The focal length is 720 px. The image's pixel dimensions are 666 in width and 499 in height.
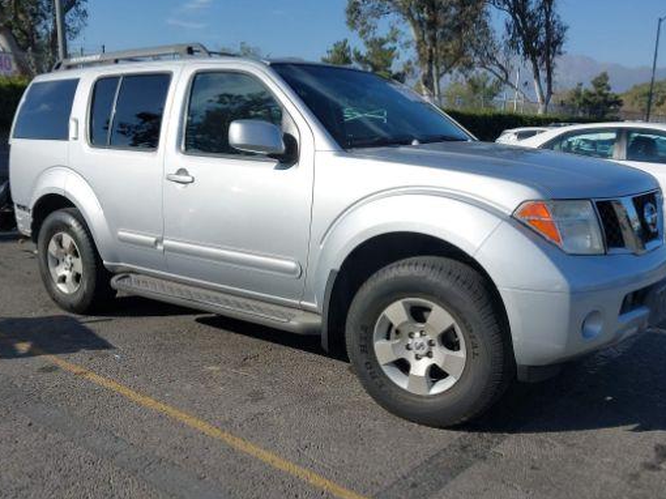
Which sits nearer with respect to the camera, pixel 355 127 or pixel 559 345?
pixel 559 345

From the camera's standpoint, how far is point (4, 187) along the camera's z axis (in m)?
8.81

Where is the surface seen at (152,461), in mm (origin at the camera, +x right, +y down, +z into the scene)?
(-832, 977, 3251)

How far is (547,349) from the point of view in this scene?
10.8 feet

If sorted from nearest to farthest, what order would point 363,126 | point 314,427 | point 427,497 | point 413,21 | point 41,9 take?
1. point 427,497
2. point 314,427
3. point 363,126
4. point 41,9
5. point 413,21

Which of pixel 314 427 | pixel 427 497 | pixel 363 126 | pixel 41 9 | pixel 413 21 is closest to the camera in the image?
pixel 427 497

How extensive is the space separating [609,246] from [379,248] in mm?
1160

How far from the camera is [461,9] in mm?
31738

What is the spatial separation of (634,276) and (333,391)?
5.70 ft

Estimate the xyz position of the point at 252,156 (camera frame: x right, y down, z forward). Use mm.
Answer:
(-482, -559, 4311)

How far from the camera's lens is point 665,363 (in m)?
4.76

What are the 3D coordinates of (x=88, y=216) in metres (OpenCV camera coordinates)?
(-1.81, -0.25, 5.25)

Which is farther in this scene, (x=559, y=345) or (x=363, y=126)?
(x=363, y=126)

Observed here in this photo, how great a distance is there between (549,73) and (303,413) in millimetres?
37717

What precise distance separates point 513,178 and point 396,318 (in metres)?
0.90

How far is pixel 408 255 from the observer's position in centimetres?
391

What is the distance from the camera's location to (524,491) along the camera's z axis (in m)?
3.08

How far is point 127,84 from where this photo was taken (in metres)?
5.15

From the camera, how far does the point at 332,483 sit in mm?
3103

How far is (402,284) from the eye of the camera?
3.61 m

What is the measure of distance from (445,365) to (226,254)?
157cm

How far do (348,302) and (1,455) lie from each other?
6.34 feet

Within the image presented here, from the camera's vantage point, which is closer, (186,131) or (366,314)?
(366,314)
